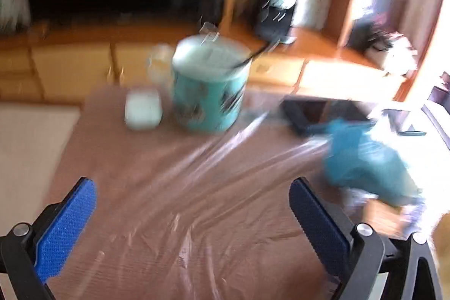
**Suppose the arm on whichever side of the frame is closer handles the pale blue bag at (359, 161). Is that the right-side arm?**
yes

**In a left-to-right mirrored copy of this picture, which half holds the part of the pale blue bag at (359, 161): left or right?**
left

